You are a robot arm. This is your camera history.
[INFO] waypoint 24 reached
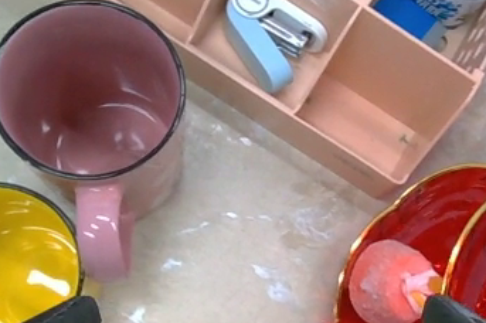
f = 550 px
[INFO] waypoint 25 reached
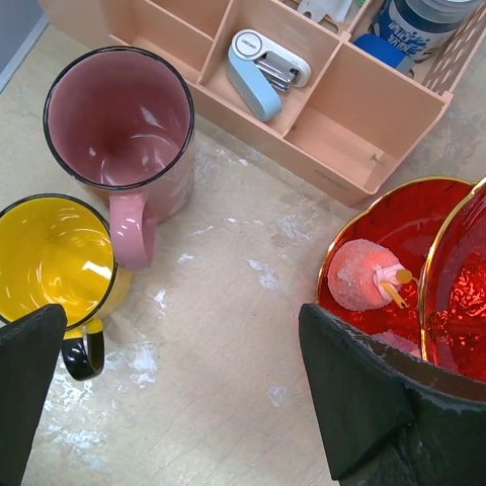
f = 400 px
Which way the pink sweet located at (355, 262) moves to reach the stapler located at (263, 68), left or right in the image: left.
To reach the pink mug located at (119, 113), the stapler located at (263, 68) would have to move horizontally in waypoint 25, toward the left.
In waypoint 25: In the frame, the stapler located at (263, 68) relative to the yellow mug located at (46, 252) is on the right.
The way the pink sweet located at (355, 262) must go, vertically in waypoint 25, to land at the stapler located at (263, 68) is up.
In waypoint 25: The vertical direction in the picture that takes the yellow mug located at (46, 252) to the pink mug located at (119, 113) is up.
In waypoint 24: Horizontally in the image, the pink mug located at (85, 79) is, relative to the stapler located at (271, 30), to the left.
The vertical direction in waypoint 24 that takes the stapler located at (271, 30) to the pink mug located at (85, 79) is down.
